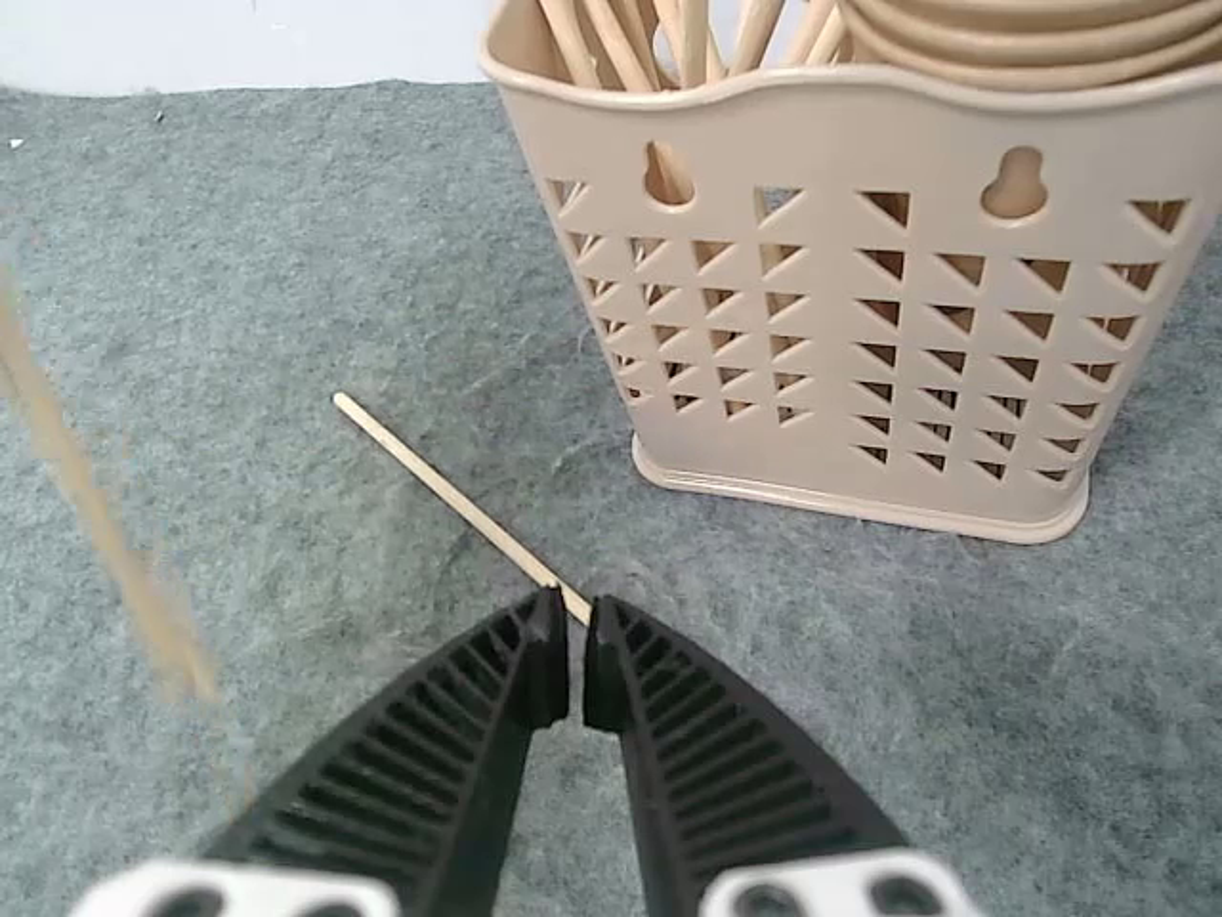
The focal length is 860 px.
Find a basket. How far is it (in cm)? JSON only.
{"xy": [833, 339], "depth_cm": 21.1}
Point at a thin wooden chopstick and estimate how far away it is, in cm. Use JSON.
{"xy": [350, 409], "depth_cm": 35.0}
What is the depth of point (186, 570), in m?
0.324
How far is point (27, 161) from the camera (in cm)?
52.9
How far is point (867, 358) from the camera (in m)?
0.213
